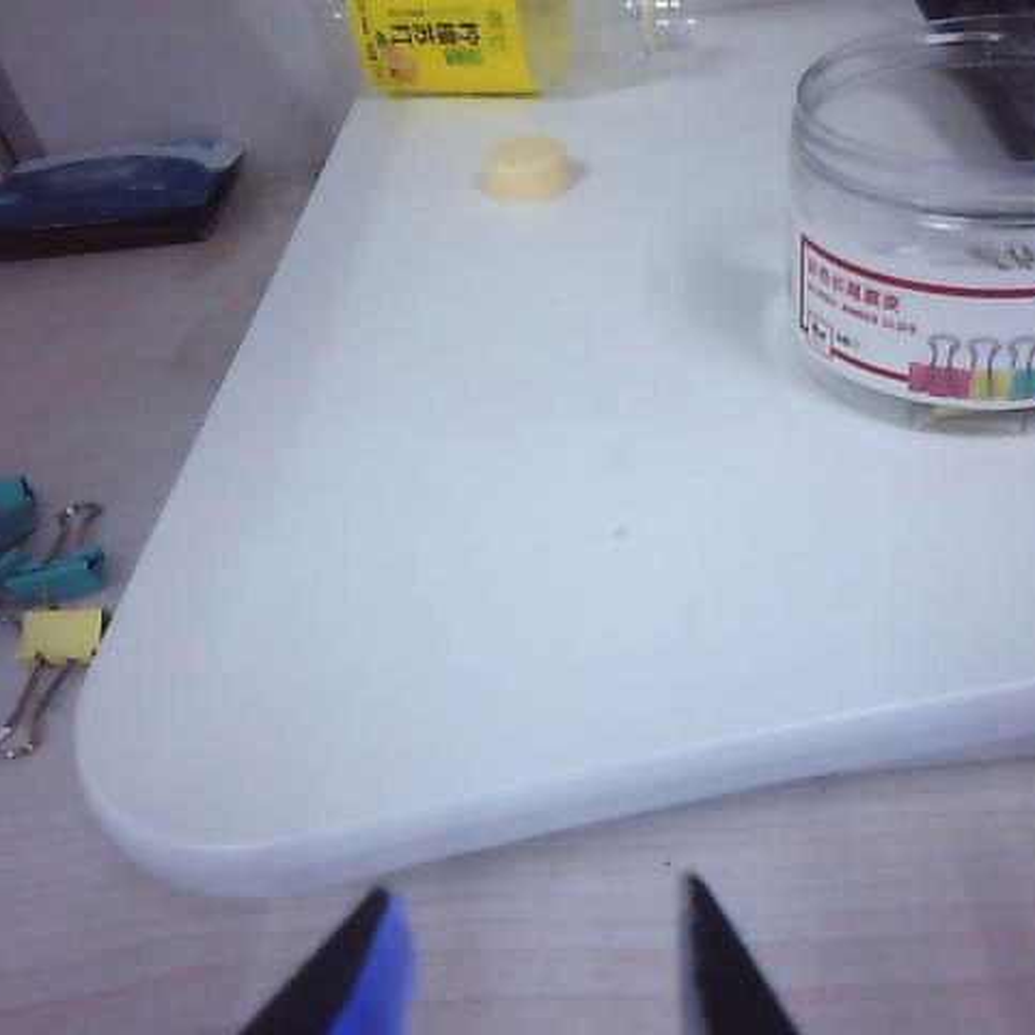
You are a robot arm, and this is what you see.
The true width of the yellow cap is 4 cm.
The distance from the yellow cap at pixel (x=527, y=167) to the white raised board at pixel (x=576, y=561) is 20 cm.
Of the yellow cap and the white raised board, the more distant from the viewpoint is the yellow cap.
